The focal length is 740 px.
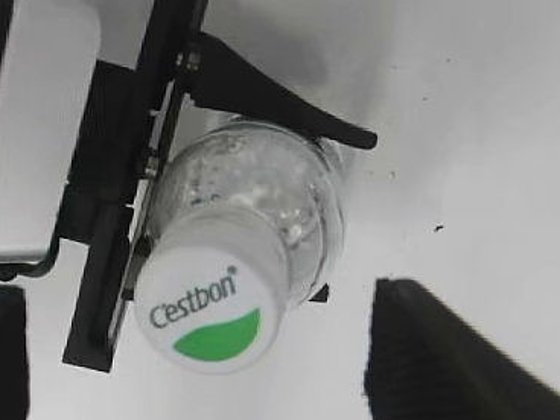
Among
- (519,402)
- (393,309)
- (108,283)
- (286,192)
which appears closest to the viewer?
(519,402)

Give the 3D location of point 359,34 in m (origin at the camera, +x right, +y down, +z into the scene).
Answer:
(0.033, -0.073, 0.311)

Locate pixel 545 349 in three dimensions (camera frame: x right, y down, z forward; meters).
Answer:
(0.110, 0.058, 0.330)

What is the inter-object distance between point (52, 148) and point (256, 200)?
0.059m

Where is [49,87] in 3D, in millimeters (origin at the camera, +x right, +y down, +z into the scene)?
(-56, -30, 177)

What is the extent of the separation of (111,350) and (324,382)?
112mm

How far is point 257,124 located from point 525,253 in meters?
0.145

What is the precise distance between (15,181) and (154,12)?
0.093m

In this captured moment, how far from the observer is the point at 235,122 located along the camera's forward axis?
0.238 meters

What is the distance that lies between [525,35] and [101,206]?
7.01 inches

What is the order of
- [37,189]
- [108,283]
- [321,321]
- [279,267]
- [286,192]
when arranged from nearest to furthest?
[279,267] → [37,189] → [286,192] → [108,283] → [321,321]

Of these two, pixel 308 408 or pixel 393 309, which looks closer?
pixel 393 309

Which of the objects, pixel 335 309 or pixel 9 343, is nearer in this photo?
pixel 9 343

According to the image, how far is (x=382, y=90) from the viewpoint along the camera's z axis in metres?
0.316

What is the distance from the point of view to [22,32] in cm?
17.1

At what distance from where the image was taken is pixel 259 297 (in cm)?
15.0

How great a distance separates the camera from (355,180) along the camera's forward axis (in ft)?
1.073

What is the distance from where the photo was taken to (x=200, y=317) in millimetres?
153

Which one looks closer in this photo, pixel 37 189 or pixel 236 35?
pixel 37 189

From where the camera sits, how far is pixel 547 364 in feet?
1.089

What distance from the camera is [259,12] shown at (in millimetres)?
316

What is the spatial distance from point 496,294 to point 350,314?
0.203ft

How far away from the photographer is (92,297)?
0.878 ft
